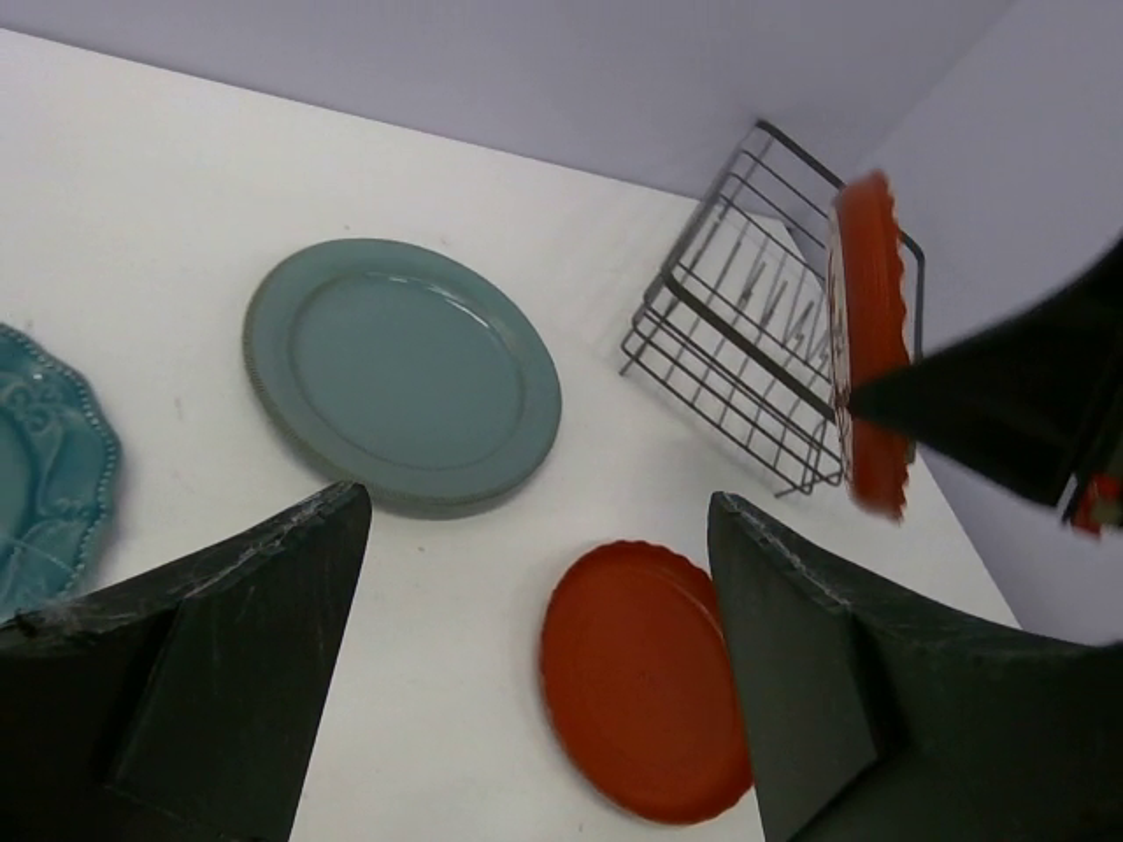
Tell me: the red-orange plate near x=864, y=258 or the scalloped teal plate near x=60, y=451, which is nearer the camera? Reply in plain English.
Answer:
The red-orange plate is closer to the camera.
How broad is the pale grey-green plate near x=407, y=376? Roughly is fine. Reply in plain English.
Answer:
My estimate is 21 centimetres.
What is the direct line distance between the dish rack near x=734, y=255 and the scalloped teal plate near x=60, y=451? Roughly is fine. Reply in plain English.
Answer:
Roughly 67 centimetres in a straight line.
